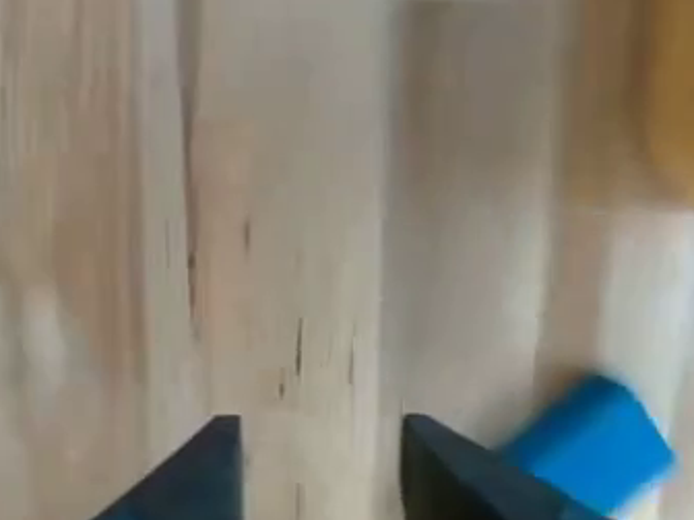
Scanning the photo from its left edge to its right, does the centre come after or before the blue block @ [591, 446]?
before
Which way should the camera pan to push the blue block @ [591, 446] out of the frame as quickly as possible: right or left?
left
